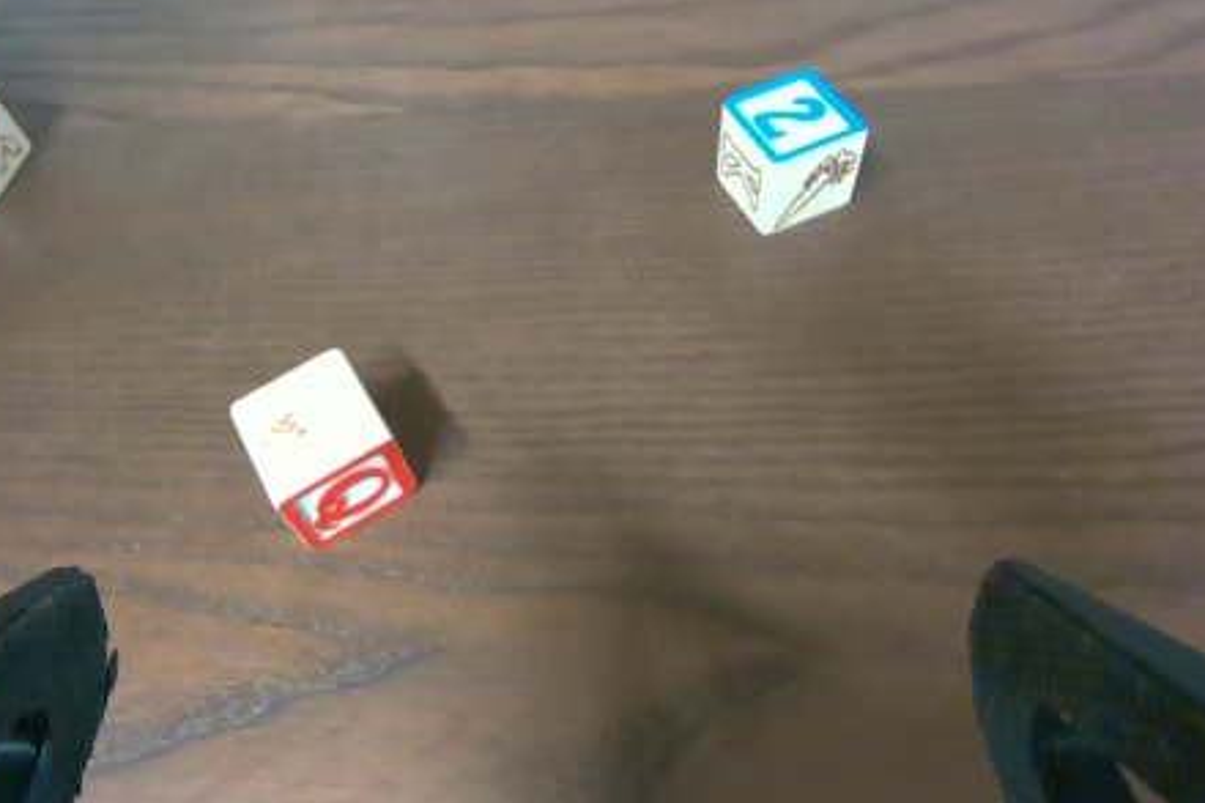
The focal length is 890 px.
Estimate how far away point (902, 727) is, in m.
0.182
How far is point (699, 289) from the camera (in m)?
0.251
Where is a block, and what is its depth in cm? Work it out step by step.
Position in the image: (319, 439)
Edge pixels: (281, 376), (363, 525)
Apparent span = √((363 − 281)² + (525 − 376)²) = 170 px
Real span ≈ 4.1 cm
Distance = focal length × real span / apparent span = 890 × 4.1 / 170 = 21.5 cm
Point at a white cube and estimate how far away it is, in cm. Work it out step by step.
Position in the image: (792, 138)
Edge pixels: (722, 177), (861, 119)
Apparent span = √((861 − 722)² + (177 − 119)²) = 151 px
Real span ≈ 4.2 cm
Distance = focal length × real span / apparent span = 890 × 4.2 / 151 = 24.8 cm
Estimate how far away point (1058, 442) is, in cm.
21.3
